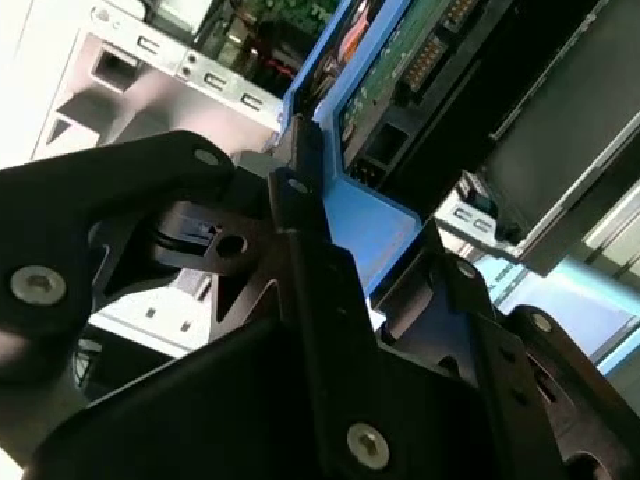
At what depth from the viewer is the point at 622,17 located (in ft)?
1.281

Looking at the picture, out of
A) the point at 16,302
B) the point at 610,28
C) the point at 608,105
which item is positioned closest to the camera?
the point at 16,302

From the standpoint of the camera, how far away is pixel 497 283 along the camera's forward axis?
20.57 inches

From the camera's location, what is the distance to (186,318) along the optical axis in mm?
591

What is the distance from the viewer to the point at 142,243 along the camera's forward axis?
0.104 meters

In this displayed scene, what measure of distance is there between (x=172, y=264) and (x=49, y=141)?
1.281ft

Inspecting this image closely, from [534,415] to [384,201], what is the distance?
0.201ft

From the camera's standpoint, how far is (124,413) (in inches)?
2.53

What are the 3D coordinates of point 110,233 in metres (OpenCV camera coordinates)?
(-0.035, -0.001, 0.093)

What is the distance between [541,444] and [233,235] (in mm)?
65

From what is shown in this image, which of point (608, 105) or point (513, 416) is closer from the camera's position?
point (513, 416)

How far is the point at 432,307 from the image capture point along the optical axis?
0.124 metres

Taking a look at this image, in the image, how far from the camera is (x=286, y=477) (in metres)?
0.067

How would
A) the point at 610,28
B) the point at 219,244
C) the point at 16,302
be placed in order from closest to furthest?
the point at 16,302 → the point at 219,244 → the point at 610,28

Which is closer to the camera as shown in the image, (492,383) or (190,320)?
(492,383)

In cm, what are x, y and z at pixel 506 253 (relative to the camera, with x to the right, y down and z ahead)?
(12.1, 0.8, 36.0)

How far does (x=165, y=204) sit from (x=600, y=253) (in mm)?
553

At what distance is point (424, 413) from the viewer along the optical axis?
0.086 metres

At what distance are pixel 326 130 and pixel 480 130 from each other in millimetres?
45

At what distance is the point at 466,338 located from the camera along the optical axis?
104mm

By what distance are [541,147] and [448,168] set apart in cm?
29.3

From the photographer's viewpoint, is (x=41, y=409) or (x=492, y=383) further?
(x=492, y=383)

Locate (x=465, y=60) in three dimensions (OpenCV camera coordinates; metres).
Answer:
(0.034, -0.041, 0.126)
